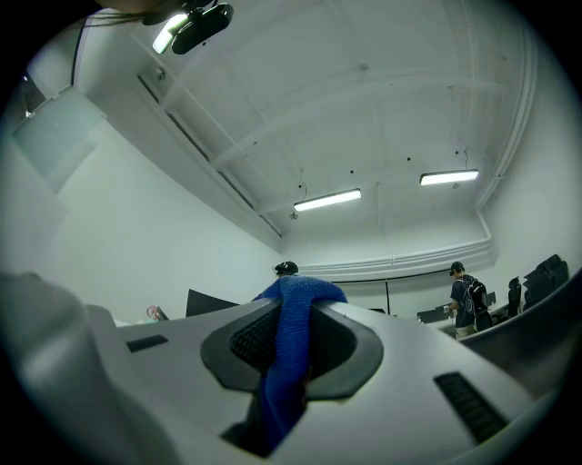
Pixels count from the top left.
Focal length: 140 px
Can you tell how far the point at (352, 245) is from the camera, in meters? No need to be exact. 3.00 meters
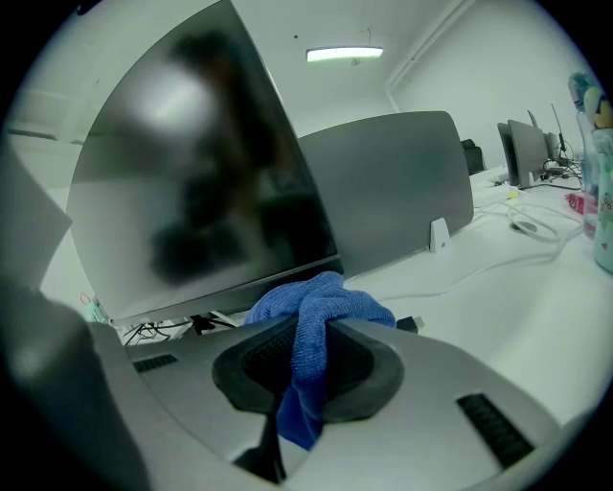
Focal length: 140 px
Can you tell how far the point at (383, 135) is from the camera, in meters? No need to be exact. 0.17 meters
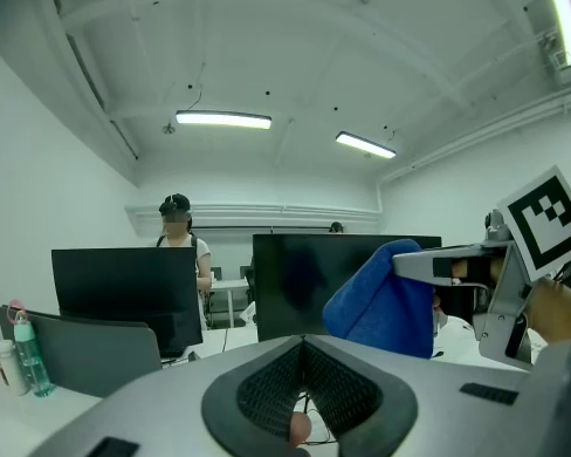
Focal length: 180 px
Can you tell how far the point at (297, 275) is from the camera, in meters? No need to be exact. 0.33 meters
